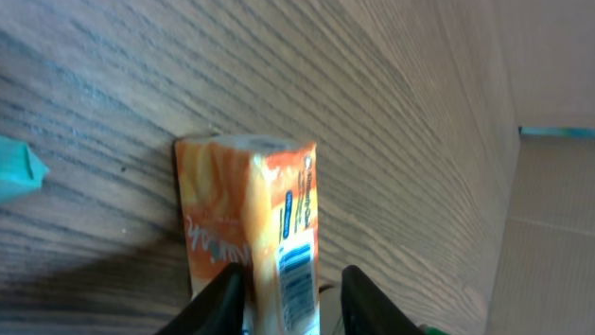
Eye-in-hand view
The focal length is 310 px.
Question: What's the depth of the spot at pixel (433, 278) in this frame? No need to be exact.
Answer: Roughly 14 in.

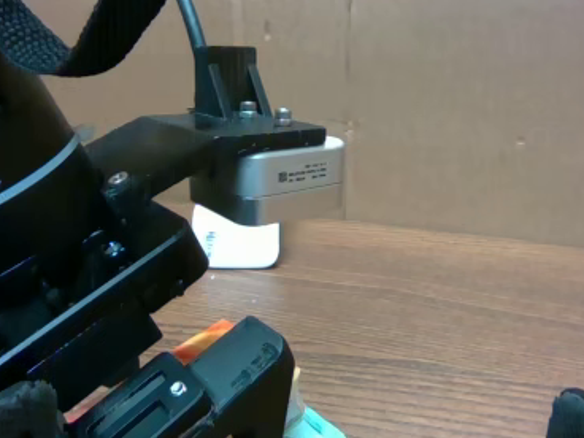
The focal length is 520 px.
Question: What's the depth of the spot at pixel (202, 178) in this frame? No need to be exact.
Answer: Roughly 7 in.

